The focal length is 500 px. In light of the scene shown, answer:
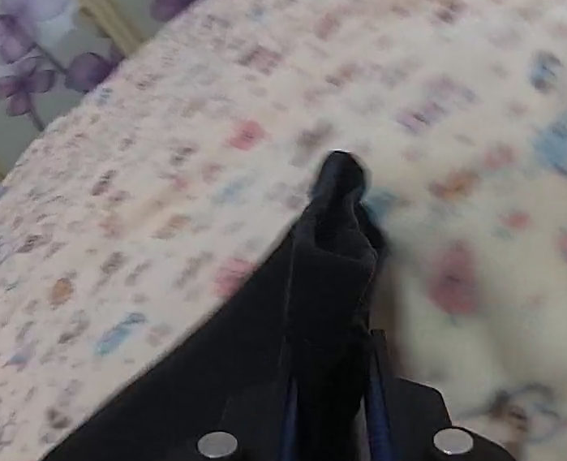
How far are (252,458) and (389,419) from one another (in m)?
0.025

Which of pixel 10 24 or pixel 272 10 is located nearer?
pixel 272 10

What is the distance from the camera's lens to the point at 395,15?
361mm

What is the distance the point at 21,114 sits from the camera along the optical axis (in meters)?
1.971

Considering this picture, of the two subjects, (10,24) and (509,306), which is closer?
(509,306)

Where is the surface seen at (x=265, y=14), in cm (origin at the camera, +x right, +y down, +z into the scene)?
(-3.1, -31.2, 67.8)

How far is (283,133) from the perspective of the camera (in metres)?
0.355

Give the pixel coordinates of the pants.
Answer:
(336,246)

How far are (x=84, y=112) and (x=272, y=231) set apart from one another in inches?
36.67

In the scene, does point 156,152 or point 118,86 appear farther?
point 118,86

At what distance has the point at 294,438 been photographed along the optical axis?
0.084 meters

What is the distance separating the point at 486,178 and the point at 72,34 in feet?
6.940

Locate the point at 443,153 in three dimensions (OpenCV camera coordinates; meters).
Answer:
(0.077, -0.037, 0.232)

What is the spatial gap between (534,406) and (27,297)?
487mm

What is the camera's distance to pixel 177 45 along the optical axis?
89.5 centimetres

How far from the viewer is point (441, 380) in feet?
0.535

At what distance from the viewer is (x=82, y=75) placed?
1977 mm

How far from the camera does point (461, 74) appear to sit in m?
0.263
